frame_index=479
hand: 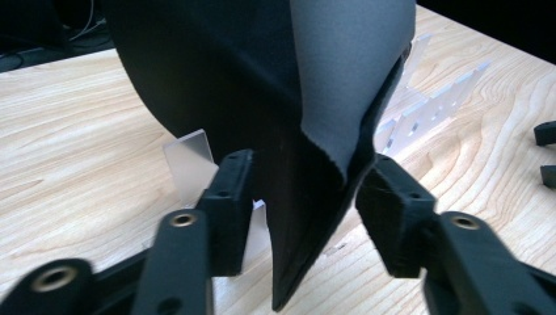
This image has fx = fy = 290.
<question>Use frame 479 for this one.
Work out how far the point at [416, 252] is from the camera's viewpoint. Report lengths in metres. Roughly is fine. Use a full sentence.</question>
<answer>The range from the camera to the point at [416, 252] is 0.07 m.</answer>
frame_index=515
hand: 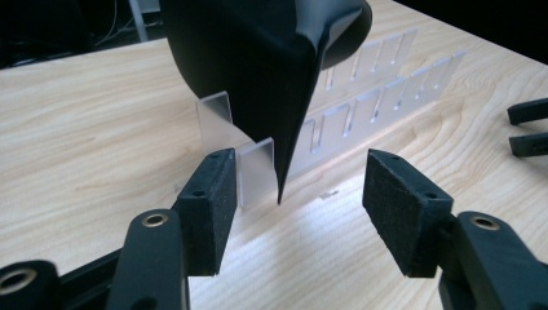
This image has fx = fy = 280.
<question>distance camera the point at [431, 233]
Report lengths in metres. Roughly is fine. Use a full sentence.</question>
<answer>The point at [431, 233] appears at a camera distance of 0.07 m.</answer>
